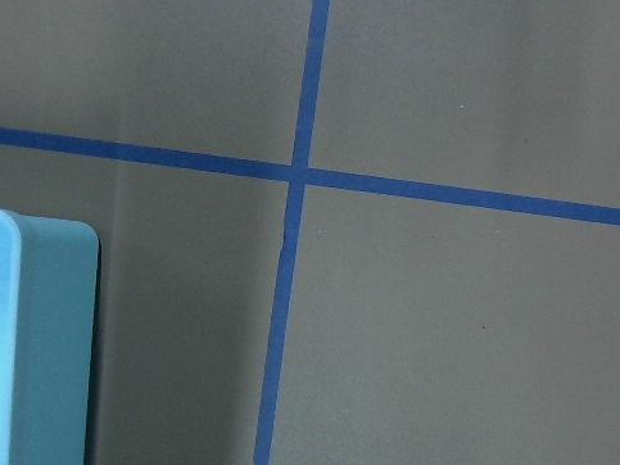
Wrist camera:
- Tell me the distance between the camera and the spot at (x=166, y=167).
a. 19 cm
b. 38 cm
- b
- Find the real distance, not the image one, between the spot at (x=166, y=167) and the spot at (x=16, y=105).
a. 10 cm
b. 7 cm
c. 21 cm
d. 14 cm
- a
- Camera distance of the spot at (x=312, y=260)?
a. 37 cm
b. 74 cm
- a
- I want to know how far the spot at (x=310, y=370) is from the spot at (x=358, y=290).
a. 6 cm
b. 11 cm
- a
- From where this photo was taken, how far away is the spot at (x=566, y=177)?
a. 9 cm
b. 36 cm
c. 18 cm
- b
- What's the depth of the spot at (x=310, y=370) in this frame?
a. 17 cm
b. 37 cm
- b
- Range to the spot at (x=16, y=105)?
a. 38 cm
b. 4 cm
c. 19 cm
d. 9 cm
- a
